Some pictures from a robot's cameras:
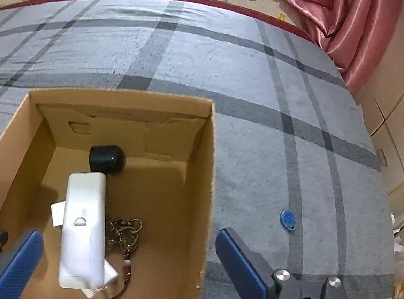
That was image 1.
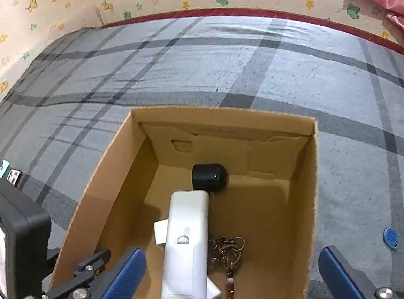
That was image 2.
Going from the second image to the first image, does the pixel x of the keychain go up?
no
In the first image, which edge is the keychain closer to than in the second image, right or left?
left
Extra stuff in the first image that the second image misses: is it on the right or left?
right
